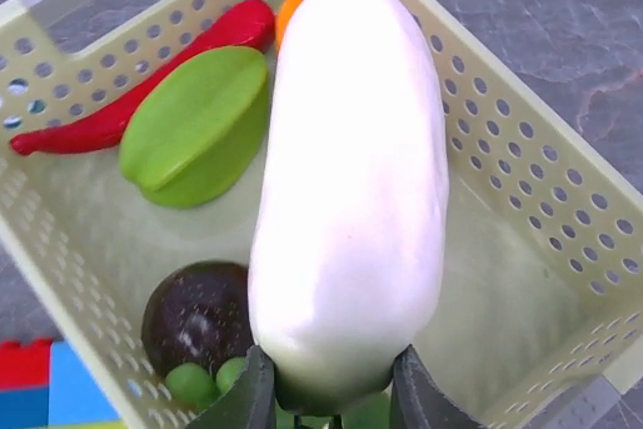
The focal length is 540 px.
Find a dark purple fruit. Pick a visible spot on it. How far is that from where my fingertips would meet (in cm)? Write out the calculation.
Where the fingertips would meet: at (340, 356), depth ≈ 15.0 cm
Dark purple fruit: at (197, 313), depth ≈ 22.6 cm
Ahead = object depth - fingertip depth = 22.6 - 15.0 = 7.6 cm
Right of the fingertips ≈ -6.1 cm
Down from the fingertips ≈ -0.9 cm
Straight-line distance = √(ahead² + right² + down²) = √(7.6² + (-6.1)² + (-0.9)²) = 9.8 cm
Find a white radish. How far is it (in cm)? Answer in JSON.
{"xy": [349, 195], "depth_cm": 12.7}
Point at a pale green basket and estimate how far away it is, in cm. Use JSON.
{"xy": [619, 257], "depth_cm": 24.4}
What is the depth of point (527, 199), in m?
0.273
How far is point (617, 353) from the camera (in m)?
0.204
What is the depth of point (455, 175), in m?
0.308
